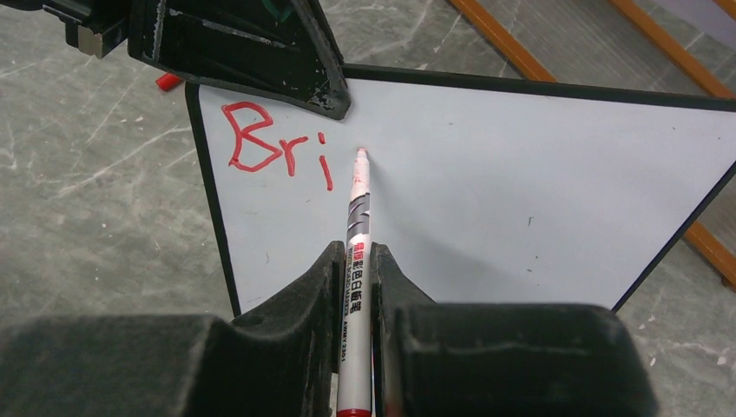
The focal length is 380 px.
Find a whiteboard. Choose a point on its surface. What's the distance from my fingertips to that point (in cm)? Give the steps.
Where the fingertips would meet: pixel (360, 254), depth: about 14.9 cm
Whiteboard: pixel (537, 190), depth: about 21.8 cm
Ahead = object depth - fingertip depth = 21.8 - 14.9 = 6.9 cm
Right of the fingertips: about 10.0 cm
Down from the fingertips: about -2.8 cm
Distance = sqrt(ahead^2 + right^2 + down^2) = sqrt(6.9^2 + 10.0^2 + (-2.8)^2) = 12.5 cm
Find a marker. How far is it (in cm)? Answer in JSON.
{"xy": [353, 382], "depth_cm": 11.1}
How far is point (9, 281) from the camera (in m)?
0.296
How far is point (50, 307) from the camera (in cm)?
29.5
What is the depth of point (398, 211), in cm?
22.2
